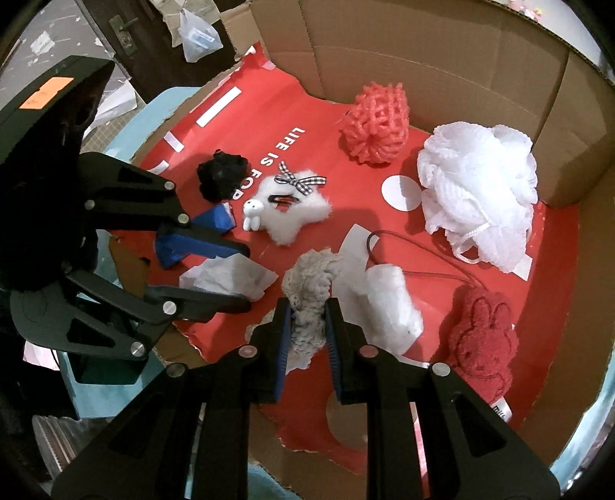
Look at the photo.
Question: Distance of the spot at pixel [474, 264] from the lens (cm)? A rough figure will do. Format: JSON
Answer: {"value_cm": 13}

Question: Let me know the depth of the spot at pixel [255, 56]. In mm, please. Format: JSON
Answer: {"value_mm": 196}

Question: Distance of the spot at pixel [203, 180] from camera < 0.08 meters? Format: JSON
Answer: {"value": false}

